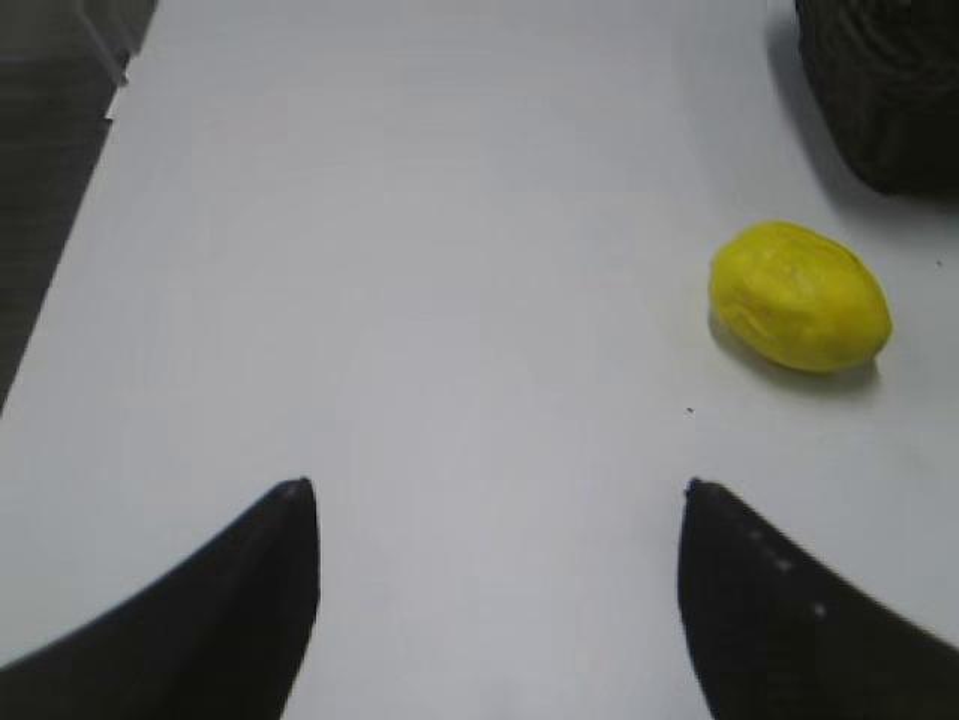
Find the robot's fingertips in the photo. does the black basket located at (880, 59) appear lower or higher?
Higher.
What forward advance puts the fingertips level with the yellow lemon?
About 22.0 centimetres.
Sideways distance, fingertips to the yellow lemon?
Right 13.5 centimetres.
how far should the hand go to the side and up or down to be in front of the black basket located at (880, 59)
Right 18.8 centimetres, up 7.4 centimetres.
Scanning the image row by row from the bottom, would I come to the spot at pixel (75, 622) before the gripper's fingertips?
Yes.
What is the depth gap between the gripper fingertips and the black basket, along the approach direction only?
About 28.4 centimetres.
